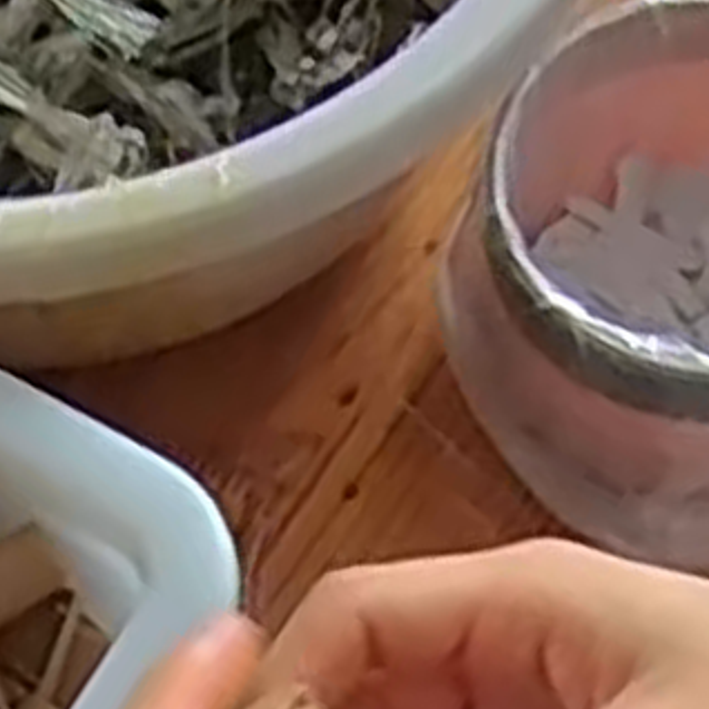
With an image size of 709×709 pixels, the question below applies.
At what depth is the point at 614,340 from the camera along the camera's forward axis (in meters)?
0.426

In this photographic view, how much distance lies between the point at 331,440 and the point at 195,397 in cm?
4.4

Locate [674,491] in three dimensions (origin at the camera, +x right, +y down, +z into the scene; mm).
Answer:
(89, 39, 488)

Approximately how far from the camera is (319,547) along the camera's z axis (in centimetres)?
49.3

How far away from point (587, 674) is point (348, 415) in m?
0.231

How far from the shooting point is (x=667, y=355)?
0.423 meters

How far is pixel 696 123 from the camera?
0.513 metres

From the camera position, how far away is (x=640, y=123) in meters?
0.513

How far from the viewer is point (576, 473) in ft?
1.566

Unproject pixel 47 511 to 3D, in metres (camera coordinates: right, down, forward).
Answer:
(-0.068, 0.035, 0.378)

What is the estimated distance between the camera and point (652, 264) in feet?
1.725

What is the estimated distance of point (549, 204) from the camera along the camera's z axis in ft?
1.760

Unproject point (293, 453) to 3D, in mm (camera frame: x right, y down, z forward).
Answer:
(-18, 29, 503)

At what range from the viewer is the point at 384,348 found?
1.701ft

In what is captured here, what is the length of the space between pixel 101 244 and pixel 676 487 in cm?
19.0

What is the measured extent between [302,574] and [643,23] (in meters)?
0.175
